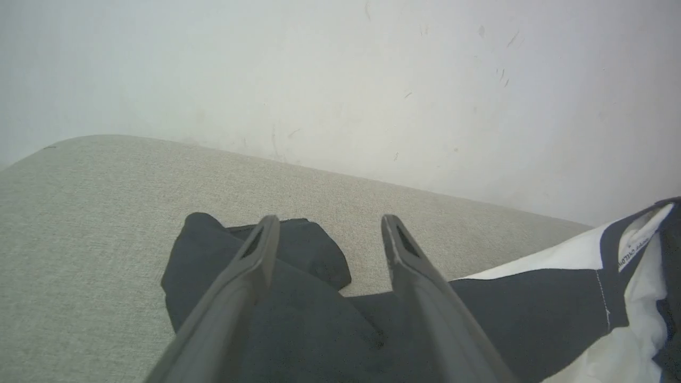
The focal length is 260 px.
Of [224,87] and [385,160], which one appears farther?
[385,160]

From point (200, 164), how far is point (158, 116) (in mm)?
244

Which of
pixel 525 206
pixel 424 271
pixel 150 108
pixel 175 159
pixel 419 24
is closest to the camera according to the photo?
pixel 424 271

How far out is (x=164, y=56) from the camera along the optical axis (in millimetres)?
438

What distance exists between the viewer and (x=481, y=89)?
0.50 metres

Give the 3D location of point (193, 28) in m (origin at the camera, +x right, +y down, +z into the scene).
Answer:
(-0.235, -0.258, 0.419)

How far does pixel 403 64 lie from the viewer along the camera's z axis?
47.0 cm

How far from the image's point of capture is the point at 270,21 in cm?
42.0

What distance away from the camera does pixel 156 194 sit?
10.83 inches

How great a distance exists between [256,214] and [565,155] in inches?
28.25

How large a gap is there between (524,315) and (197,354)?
229 millimetres

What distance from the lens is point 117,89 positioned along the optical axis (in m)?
0.46

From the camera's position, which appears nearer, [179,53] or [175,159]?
[175,159]

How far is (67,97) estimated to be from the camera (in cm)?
46.4

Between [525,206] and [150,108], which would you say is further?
[525,206]

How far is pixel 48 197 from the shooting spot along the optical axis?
0.24 metres

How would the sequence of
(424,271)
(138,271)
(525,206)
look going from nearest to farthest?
(424,271)
(138,271)
(525,206)

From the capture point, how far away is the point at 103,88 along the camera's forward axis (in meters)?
0.46

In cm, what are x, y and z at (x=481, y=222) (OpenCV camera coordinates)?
(21.6, 5.5, 39.3)

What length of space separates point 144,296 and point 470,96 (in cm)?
57.6

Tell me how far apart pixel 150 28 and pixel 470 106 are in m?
0.59

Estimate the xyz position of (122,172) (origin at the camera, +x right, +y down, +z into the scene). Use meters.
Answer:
(-0.249, -0.015, 0.297)

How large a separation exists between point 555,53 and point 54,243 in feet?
2.46
